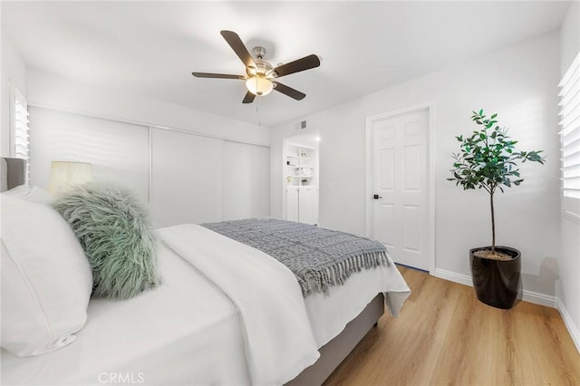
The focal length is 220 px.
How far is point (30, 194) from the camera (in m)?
1.014
